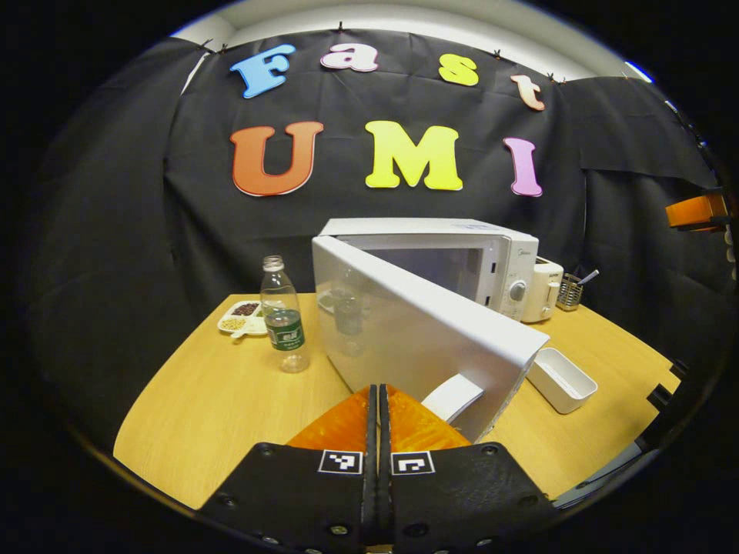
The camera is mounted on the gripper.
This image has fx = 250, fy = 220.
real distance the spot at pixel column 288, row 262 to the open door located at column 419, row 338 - 0.670m.
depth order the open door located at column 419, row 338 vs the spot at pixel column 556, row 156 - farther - The spot at pixel column 556, row 156.
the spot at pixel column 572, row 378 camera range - 0.271m.
